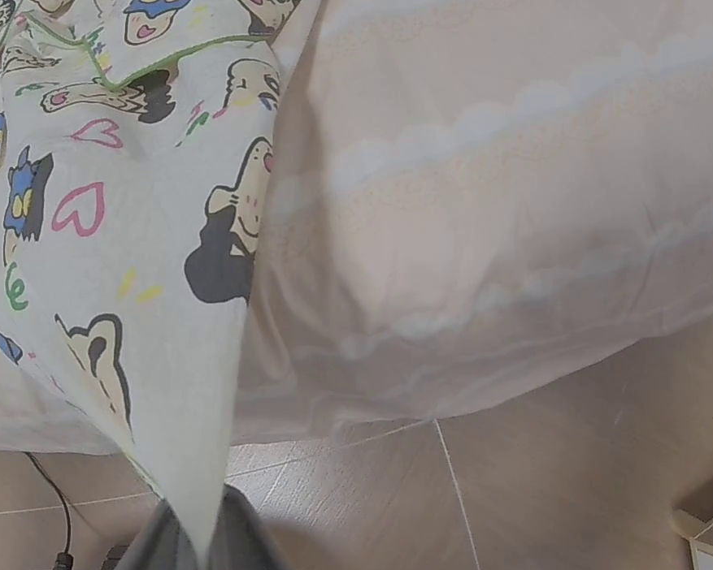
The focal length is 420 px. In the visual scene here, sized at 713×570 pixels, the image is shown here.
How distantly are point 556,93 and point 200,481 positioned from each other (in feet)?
0.649

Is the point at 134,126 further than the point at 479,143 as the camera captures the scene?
No

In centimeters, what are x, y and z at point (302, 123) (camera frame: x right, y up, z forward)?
(-2.1, 7.0, 17.7)

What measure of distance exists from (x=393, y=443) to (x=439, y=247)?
44.8 cm

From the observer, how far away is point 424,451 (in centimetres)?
55.5

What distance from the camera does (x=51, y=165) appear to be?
0.340 ft

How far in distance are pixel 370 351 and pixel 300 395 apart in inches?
1.87

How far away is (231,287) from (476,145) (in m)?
0.130

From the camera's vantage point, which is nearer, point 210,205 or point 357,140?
point 210,205

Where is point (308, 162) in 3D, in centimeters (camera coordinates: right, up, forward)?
(-1.8, 5.0, 17.3)

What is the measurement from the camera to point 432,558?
0.514m

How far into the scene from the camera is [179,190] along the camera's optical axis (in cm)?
10.2

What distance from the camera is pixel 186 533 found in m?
0.064

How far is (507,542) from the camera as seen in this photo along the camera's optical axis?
0.519 m

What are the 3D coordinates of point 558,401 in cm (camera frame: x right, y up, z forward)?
(27.6, -15.0, 56.9)

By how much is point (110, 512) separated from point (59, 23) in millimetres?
652

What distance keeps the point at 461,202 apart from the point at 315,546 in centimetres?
51.9

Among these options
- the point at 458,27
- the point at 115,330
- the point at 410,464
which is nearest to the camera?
the point at 115,330

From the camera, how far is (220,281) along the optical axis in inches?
3.39

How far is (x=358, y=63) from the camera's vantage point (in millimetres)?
184

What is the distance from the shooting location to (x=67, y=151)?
105mm

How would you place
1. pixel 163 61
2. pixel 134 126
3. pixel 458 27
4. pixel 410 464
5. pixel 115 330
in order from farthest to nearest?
pixel 410 464
pixel 458 27
pixel 163 61
pixel 134 126
pixel 115 330

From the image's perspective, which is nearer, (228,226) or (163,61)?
(228,226)
